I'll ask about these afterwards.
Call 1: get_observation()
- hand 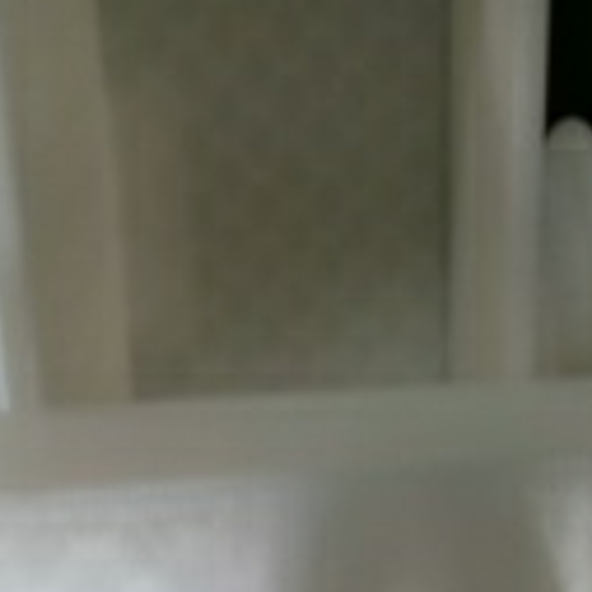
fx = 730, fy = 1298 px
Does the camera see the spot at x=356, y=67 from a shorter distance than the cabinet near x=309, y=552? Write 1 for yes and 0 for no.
0
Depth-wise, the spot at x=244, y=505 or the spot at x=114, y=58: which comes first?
The spot at x=244, y=505.
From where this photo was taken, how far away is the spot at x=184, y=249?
13.4 centimeters.
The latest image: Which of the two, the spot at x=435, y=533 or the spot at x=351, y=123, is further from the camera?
The spot at x=351, y=123.
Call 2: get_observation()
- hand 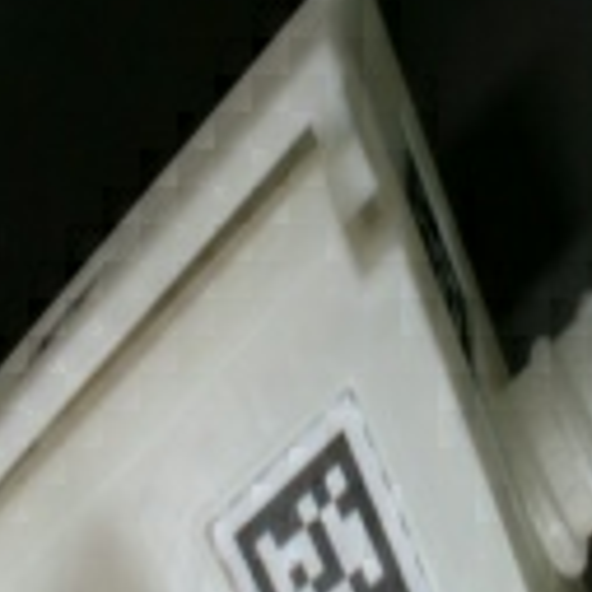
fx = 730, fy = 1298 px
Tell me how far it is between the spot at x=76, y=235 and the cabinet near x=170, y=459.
6.8 centimeters.
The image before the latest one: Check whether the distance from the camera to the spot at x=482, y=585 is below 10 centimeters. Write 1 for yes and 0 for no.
1
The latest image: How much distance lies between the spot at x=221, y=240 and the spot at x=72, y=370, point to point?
2.3 centimeters.
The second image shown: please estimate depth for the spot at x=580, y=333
12.4 centimeters.
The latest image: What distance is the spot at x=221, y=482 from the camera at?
10.8 centimeters.
